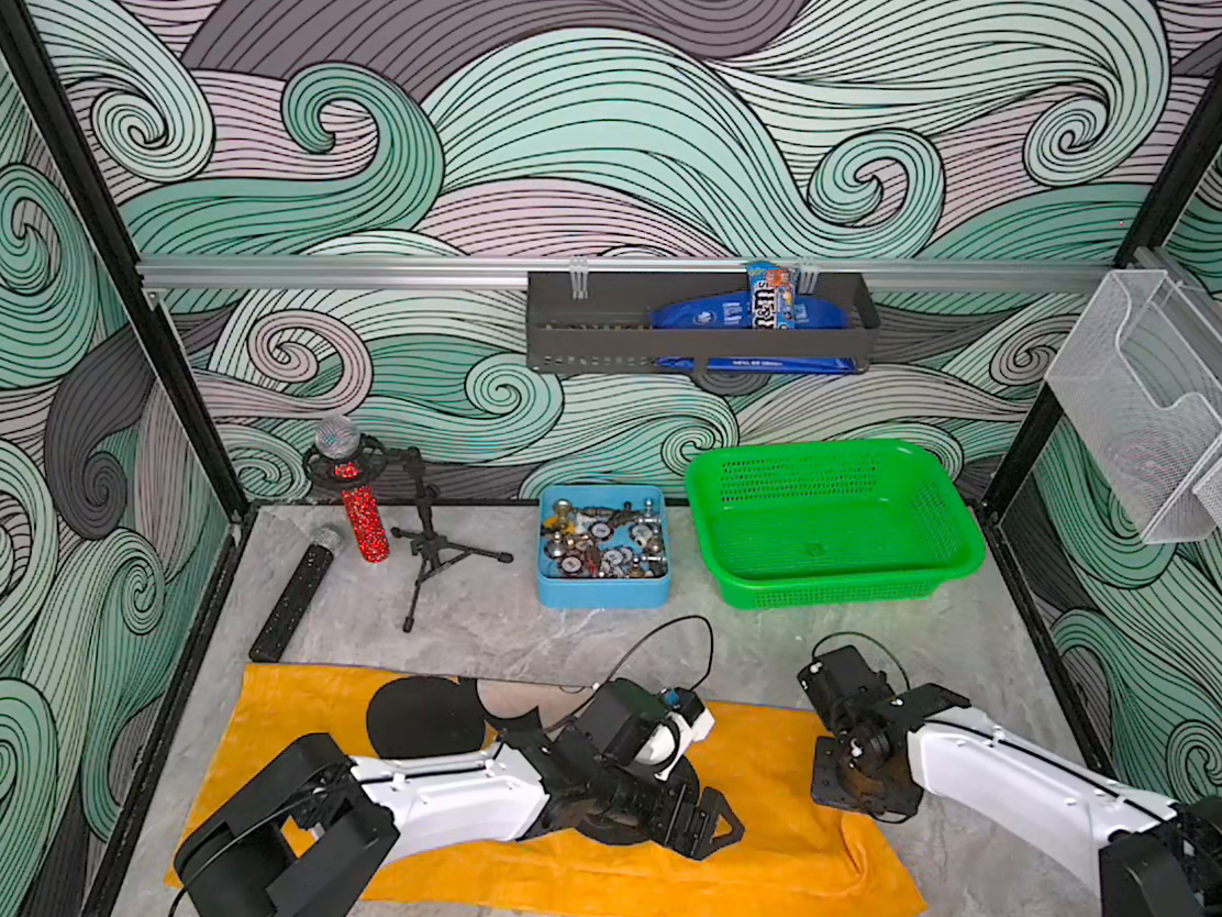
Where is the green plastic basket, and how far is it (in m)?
(840, 523), 1.197 m
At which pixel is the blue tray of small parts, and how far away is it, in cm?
(607, 547), 117.3 cm
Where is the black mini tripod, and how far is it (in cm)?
(432, 550), 109.3 cm
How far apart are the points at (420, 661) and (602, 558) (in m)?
0.299
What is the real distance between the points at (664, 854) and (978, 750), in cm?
40.1
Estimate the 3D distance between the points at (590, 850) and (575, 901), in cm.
5.5
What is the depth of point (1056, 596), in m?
1.127
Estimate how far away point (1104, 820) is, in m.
0.480
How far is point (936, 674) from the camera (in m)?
1.043
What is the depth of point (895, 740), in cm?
63.2
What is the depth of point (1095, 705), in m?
1.049
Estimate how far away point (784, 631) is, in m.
1.084
